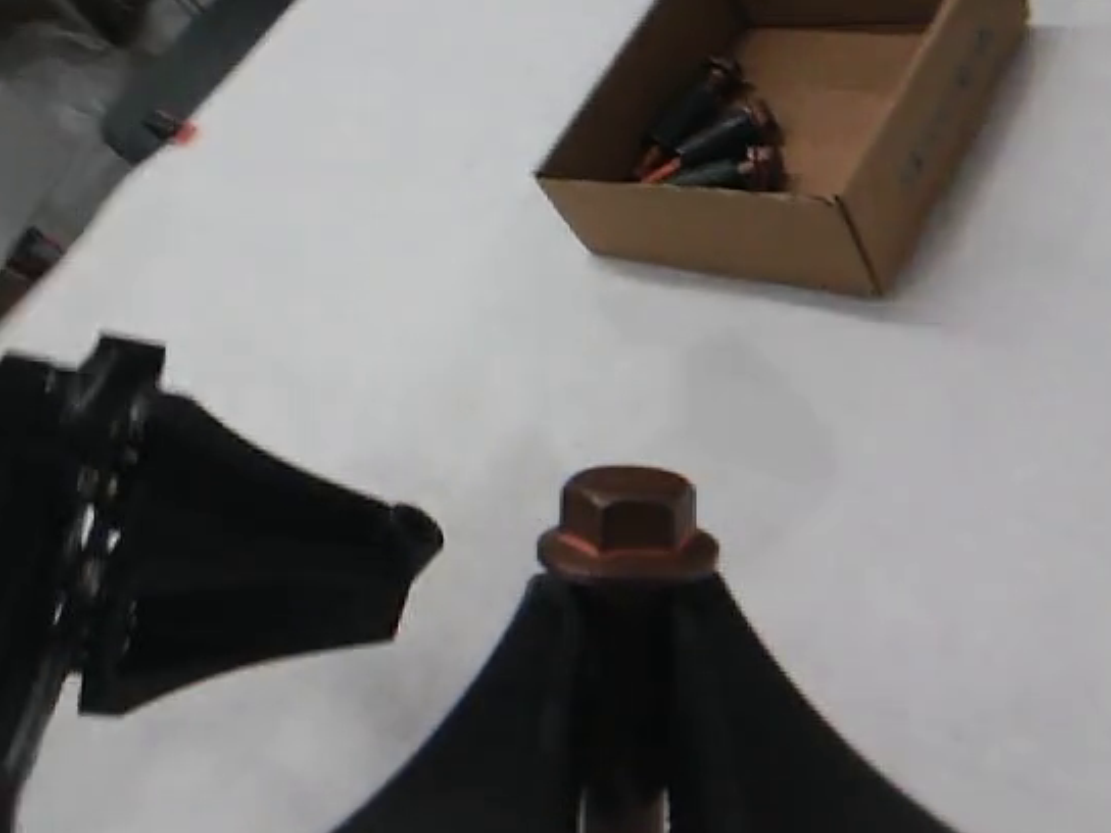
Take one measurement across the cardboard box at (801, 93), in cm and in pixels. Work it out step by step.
Actual size: about 16.0 cm
Endpoints: (612, 65), (983, 121)
Apparent size = sqrt((983 - 612)^2 + (121 - 65)^2) = 375 px
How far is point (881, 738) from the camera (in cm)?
26.3
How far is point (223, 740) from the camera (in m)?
0.37
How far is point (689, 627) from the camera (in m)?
0.10
